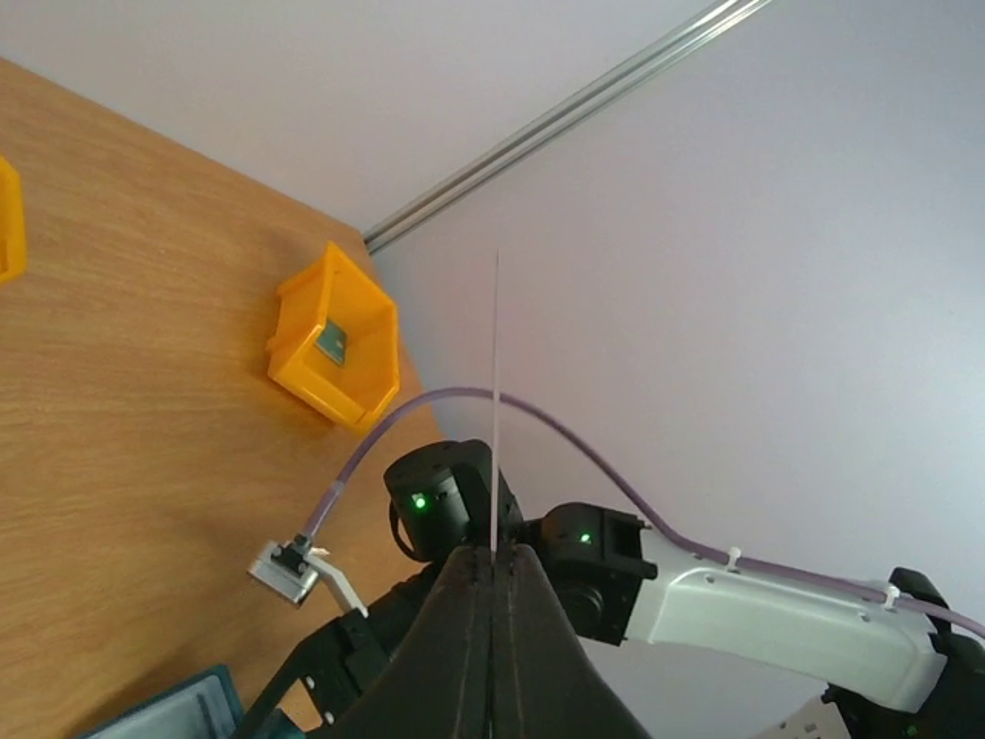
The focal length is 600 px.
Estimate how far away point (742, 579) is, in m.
0.366
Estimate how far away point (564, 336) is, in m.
0.846
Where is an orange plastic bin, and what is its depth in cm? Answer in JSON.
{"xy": [333, 347], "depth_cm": 69.8}
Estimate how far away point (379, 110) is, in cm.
71.6
